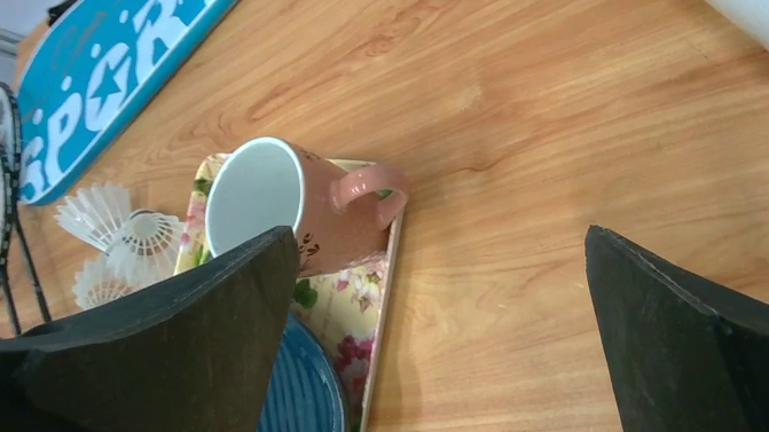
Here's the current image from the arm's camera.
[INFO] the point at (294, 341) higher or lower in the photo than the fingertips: Lower
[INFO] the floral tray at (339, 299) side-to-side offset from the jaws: Left: 5.8 centimetres
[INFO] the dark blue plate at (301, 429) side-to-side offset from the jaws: Left: 6.8 centimetres
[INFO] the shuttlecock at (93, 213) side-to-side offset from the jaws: Left: 30.7 centimetres
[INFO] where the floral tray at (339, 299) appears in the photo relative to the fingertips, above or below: Below
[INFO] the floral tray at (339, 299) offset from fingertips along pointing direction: 5.9 centimetres
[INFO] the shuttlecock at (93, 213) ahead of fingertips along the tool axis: 17.6 centimetres
